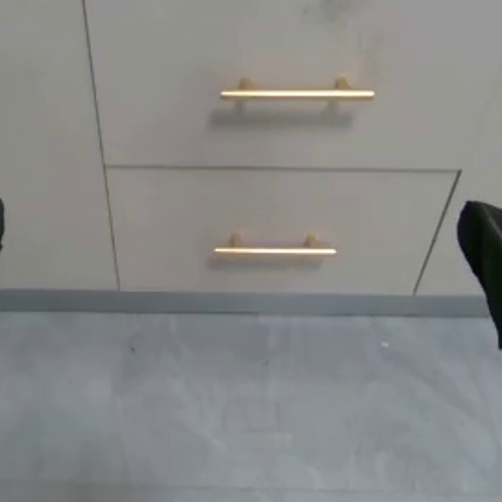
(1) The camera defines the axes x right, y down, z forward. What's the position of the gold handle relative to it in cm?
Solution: (16.5, -15.1, 65.2)
